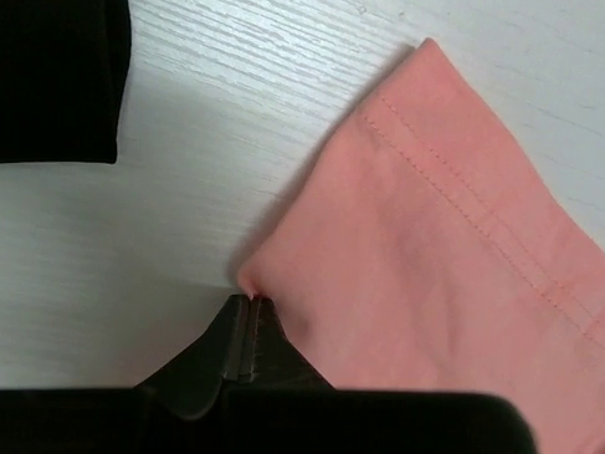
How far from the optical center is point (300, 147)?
0.141 meters

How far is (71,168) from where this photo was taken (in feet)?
0.418

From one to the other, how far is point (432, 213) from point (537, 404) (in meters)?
0.091

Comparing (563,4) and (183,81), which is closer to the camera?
(183,81)

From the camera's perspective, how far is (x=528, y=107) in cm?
15.6

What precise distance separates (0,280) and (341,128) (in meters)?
0.105

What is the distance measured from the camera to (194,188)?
0.137 metres

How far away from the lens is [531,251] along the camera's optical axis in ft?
0.553

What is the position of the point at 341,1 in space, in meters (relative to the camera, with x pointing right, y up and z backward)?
(0.010, 0.060, -0.135)

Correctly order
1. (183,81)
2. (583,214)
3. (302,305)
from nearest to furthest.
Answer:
(183,81) < (302,305) < (583,214)

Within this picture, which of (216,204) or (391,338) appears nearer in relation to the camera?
(216,204)

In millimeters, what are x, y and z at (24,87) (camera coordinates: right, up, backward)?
(-59, 30, -100)

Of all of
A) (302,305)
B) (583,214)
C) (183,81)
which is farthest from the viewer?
(583,214)

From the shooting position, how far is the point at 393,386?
16.6 cm

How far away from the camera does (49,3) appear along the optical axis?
9.8cm

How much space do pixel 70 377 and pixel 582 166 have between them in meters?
0.177

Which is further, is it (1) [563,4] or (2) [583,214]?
(2) [583,214]

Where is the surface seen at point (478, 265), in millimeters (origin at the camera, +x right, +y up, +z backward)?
(58, -13, -164)

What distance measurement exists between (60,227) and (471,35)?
0.128m

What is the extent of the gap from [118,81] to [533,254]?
0.140m

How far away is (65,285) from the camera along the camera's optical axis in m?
0.134

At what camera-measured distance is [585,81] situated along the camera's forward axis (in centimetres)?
15.9

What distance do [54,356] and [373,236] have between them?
0.103m
